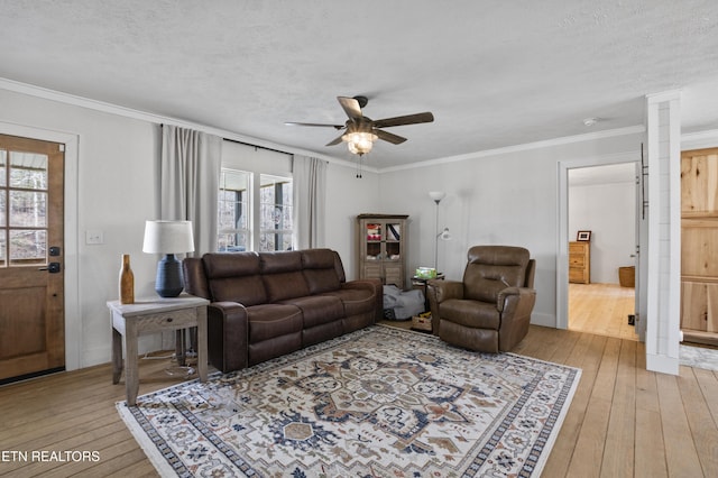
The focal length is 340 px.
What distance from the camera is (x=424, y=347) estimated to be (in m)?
3.63

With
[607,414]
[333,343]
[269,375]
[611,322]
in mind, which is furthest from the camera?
[611,322]

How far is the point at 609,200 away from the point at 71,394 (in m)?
9.97

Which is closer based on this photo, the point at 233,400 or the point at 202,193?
the point at 233,400

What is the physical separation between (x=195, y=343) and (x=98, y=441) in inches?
54.9

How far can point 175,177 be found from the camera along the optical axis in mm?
3654

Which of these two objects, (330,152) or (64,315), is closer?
(64,315)

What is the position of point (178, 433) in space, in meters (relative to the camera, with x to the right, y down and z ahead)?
(-1.10, 1.18, 2.08)

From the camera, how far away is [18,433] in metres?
2.09

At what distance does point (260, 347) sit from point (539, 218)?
12.8ft

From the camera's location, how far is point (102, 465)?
182cm

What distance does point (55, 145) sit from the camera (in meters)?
3.01

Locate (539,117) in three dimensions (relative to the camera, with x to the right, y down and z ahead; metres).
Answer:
(1.91, -1.29, 3.63)

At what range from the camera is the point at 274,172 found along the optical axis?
4.79 meters

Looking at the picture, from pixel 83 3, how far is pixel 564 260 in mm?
5128

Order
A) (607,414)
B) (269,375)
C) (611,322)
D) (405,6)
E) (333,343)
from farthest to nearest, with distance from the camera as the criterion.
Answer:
(611,322) → (333,343) → (269,375) → (607,414) → (405,6)

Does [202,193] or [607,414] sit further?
[202,193]

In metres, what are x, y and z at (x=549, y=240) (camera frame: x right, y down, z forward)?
(2.54, 0.02, 4.56)

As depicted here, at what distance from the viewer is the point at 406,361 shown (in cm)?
322

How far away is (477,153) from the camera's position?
203 inches

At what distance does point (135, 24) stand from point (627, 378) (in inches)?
174

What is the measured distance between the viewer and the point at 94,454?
190 cm

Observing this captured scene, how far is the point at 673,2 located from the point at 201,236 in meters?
4.18
